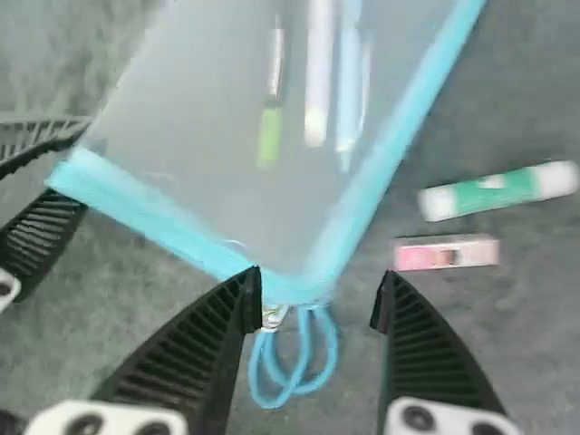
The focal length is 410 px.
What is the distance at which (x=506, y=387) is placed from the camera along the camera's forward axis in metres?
0.280

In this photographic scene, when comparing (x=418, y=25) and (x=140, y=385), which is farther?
(x=418, y=25)

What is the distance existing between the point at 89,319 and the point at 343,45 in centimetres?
22.5

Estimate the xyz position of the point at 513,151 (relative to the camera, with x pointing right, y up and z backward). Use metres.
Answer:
(0.132, 0.035, -0.239)

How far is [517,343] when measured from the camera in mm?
272

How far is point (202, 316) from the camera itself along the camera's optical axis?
0.343ft

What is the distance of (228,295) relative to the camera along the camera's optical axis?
11.6cm

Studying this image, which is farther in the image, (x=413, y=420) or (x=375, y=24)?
(x=375, y=24)

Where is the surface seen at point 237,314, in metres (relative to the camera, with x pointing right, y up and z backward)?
(-0.013, -0.027, -0.111)

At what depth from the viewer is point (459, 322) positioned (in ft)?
0.876

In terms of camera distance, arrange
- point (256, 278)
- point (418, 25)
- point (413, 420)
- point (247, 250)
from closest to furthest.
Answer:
point (413, 420) < point (256, 278) < point (418, 25) < point (247, 250)

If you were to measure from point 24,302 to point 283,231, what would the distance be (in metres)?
0.168

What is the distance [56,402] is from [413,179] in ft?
0.900

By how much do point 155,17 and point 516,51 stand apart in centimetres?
19.6

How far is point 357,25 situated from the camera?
22.4cm

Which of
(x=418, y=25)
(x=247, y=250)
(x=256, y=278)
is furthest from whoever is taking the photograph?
(x=247, y=250)

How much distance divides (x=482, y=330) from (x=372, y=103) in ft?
0.534

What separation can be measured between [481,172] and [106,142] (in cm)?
21.7

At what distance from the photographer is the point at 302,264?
0.252 m

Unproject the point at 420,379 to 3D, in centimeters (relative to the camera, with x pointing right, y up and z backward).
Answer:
(2.8, -3.5, -8.6)

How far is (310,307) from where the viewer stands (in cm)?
26.1

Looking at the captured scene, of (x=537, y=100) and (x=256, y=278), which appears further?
(x=537, y=100)

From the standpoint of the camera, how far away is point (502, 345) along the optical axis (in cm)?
27.2
